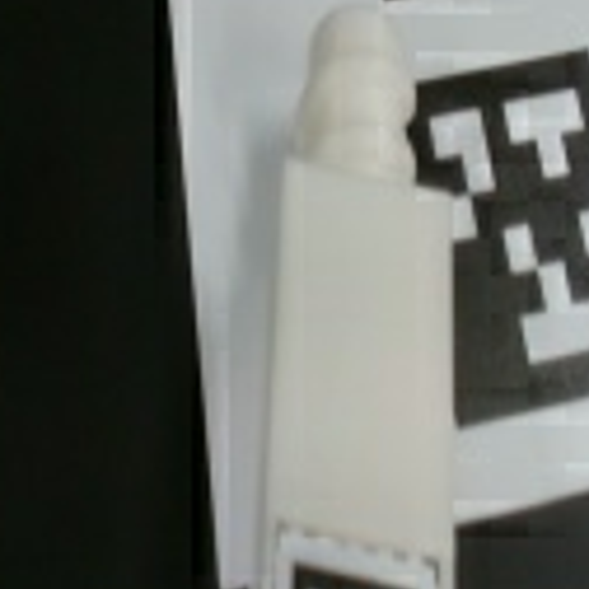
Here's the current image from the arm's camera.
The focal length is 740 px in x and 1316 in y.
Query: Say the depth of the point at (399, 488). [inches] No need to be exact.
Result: Estimated at 5 inches.
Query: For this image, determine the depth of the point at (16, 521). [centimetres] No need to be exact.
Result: That's 14 centimetres.
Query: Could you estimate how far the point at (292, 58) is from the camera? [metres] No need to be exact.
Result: About 0.17 metres from the camera.
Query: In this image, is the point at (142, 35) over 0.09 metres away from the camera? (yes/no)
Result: Yes
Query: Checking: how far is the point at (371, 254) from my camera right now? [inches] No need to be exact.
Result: Its depth is about 5 inches.
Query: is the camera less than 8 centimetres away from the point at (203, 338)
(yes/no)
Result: No
